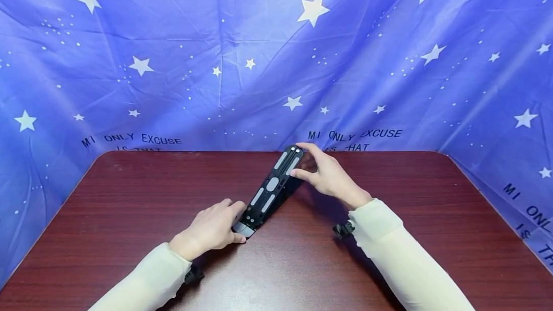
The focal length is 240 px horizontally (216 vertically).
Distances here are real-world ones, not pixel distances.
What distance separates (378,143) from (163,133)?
597mm

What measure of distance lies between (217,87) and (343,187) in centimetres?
34.9

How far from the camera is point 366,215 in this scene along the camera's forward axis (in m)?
0.403

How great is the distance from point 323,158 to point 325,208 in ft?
0.514

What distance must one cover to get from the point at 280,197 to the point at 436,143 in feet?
1.613

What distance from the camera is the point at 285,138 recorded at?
2.209 ft

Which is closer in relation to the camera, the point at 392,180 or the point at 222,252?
the point at 222,252

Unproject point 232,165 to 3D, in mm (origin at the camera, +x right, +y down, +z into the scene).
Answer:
(-121, 32, 651)

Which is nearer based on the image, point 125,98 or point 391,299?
point 391,299

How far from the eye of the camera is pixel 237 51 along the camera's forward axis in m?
0.474

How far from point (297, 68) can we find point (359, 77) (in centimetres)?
16.2

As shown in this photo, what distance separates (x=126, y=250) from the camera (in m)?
0.451

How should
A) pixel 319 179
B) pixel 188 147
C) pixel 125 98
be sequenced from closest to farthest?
pixel 319 179, pixel 125 98, pixel 188 147

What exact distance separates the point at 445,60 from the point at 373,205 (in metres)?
0.383

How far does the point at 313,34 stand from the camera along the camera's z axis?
0.432 metres

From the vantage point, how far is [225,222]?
42.0 centimetres

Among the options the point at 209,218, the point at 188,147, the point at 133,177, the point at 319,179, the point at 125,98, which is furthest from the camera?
the point at 188,147

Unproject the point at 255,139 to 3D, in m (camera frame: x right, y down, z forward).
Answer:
(-0.059, -0.050, 0.657)

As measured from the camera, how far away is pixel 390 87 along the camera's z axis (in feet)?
1.846

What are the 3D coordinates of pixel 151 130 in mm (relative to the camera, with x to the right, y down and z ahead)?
(-334, -74, 617)

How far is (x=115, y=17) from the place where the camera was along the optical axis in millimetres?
403

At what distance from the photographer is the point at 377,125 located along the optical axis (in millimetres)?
653
